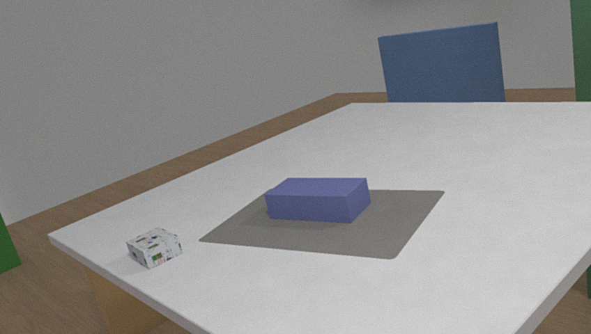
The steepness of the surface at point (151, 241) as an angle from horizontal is 0 degrees.
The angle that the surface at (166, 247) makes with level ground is 90 degrees.
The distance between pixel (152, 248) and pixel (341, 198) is 0.375 m.
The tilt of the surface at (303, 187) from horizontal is 0 degrees.
